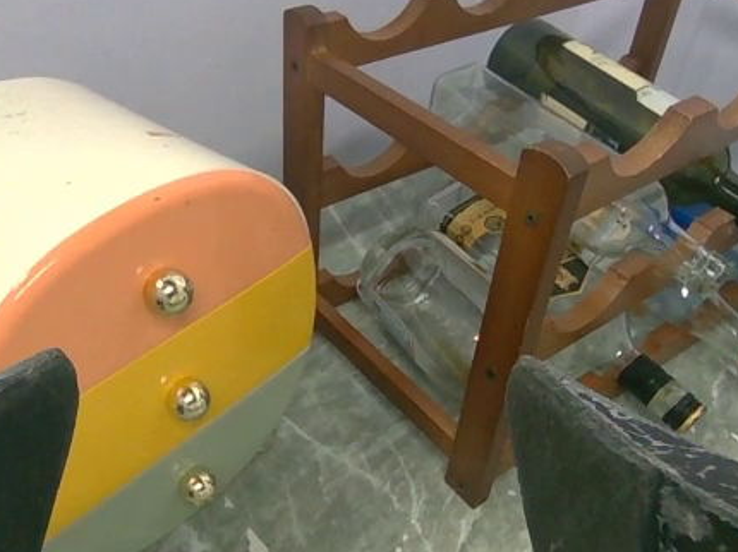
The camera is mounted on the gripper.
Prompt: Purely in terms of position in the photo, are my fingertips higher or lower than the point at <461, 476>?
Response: The fingertips are higher in the photo.

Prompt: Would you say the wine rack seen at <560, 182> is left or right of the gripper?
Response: Should be right.

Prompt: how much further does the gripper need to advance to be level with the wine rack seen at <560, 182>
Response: Around 17.1 centimeters forward.

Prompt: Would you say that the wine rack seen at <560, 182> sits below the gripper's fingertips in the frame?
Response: No.

